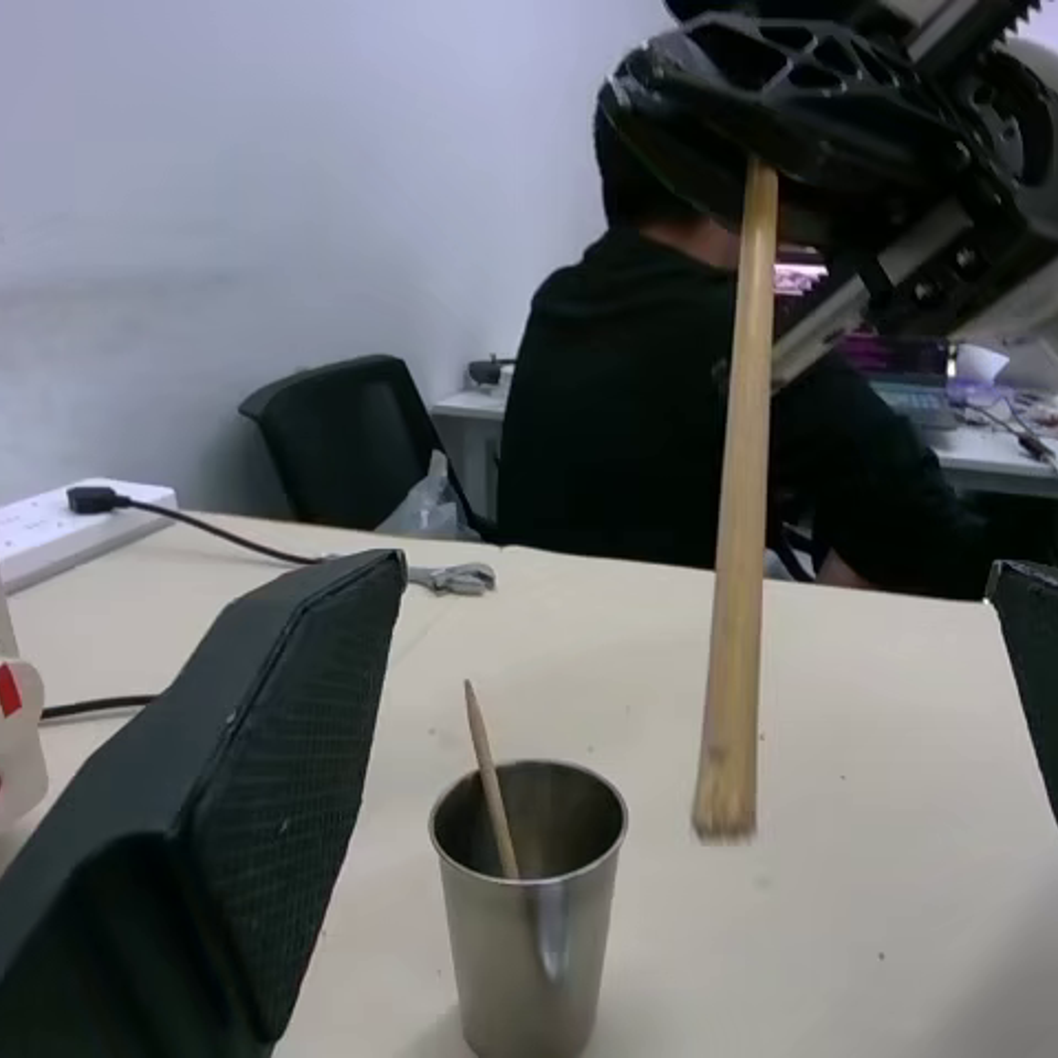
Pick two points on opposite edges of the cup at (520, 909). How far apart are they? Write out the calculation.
True span ~ 5.2 cm
Opposite edges: (446, 909), (609, 909)
Span in the image = 609 - 446 = 163 px
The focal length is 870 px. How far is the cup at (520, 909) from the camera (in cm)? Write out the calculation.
Distance from the camera = focal length * true span / span in the image = 870 * 5.2 / 163 = 27.8 cm
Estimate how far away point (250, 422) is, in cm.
106.0
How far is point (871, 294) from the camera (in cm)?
18.7
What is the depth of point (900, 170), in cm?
16.4
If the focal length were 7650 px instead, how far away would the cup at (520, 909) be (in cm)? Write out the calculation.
Distance from the camera = focal length * true span / span in the image = 7650 * 5.2 / 163 = 244.0 cm
